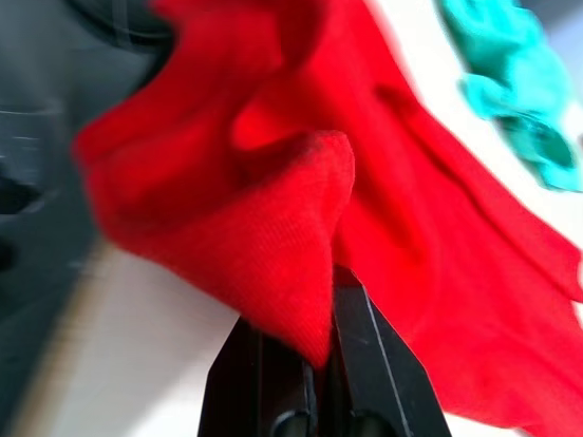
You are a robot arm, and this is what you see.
(1) The spot at (538,246) vs the spot at (515,125): is the first one farther from the camera?
1. Yes
2. No
Solution: 2. No
(2) Depth reading at the spot at (91,342)?
1. 0.42 meters
2. 0.82 meters
3. 0.21 meters
4. 0.11 meters
Solution: 4. 0.11 meters
(3) I want to know how far the spot at (161,138) is from the camera.
1. 0.22 meters
2. 0.13 meters
Solution: 2. 0.13 meters
(4) Please tell me the depth of the spot at (428,138) as seen from the camera.
1. 0.93 meters
2. 0.51 meters
3. 0.28 meters
Solution: 3. 0.28 meters
(5) Given 0.07 meters, is the spot at (150,186) nearer the camera than that?
1. No
2. Yes
Solution: 1. No
